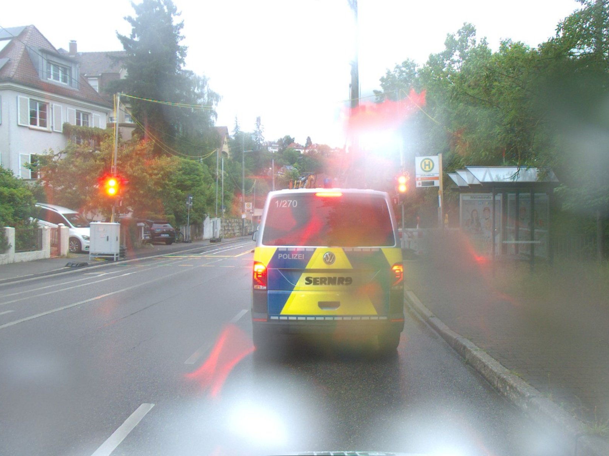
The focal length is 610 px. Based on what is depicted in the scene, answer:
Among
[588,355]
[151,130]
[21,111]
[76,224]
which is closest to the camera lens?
[588,355]

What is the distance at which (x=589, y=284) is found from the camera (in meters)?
11.8

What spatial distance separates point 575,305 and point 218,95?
5703 cm

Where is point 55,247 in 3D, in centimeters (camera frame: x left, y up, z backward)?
(934, -69, -2319)

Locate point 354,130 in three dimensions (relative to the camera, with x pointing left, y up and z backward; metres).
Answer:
(-4.73, 8.80, -58.18)

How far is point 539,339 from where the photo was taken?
7.52 metres

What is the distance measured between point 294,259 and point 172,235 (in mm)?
30516

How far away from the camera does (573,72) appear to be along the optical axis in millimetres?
12279

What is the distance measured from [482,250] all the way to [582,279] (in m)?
6.80

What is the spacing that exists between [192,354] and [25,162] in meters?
31.4

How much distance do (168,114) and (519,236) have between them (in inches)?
1443

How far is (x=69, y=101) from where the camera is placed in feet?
125

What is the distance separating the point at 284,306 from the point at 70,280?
10.7 m

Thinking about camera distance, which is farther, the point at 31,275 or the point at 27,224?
the point at 27,224

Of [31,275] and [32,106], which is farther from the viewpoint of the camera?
[32,106]

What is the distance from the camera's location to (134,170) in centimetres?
2815

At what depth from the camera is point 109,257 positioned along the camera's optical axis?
23156 millimetres

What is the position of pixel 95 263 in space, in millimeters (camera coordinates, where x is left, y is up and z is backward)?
(7092, -1167, -20991)

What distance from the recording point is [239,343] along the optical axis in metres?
7.99

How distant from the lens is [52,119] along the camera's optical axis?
36813mm

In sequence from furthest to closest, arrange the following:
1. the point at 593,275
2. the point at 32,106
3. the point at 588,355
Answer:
the point at 32,106
the point at 593,275
the point at 588,355

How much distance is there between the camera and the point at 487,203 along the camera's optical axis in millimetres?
18937

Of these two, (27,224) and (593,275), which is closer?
(593,275)
